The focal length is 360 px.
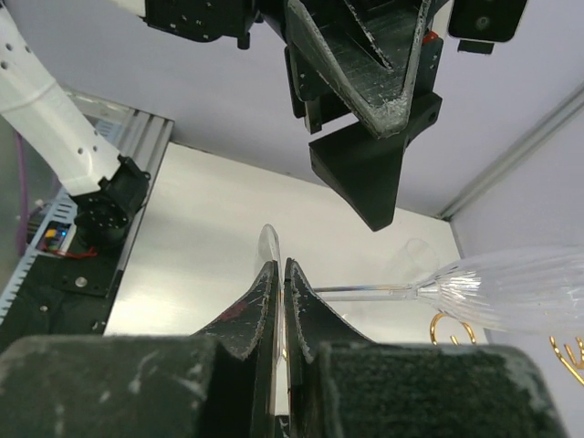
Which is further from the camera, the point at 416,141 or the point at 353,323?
the point at 416,141

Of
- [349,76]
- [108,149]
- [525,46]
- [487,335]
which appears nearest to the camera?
[349,76]

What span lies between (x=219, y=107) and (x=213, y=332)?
70.5 centimetres

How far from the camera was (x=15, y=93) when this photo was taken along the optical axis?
13.64 inches

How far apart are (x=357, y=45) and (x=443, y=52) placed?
574 millimetres

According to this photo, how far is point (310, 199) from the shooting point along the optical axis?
776 mm

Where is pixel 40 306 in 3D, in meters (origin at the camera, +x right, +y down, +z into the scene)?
(-0.327, 0.109, 0.459)

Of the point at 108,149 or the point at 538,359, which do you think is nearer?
the point at 108,149

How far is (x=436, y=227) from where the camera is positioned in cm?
88.6

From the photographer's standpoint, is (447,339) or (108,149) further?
(447,339)

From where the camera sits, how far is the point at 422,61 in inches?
8.88

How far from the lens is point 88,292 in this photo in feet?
1.604

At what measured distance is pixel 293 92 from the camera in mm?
217

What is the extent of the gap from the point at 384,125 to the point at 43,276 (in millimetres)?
520

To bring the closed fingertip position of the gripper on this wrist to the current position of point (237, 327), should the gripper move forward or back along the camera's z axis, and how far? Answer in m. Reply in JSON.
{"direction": "back", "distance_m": 0.067}

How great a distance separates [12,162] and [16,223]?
119 millimetres

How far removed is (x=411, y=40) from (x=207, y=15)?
159mm

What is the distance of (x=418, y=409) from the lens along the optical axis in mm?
30

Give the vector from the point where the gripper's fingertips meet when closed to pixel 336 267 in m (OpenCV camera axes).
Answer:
(0.089, 0.068, 0.541)

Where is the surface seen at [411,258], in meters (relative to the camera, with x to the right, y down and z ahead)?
(0.257, 0.079, 0.771)

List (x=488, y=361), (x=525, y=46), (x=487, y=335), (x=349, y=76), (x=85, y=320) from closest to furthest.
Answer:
(x=488, y=361) → (x=349, y=76) → (x=85, y=320) → (x=525, y=46) → (x=487, y=335)

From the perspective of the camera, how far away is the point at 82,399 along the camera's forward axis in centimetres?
3.1

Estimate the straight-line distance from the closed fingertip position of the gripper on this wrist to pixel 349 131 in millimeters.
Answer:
125

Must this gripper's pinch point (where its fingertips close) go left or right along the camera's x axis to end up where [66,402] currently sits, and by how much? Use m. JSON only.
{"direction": "left", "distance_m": 0.016}

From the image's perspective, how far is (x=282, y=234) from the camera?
2.254 feet

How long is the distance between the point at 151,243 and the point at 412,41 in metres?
0.516

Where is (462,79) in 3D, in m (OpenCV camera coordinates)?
(0.323, -0.270, 0.672)
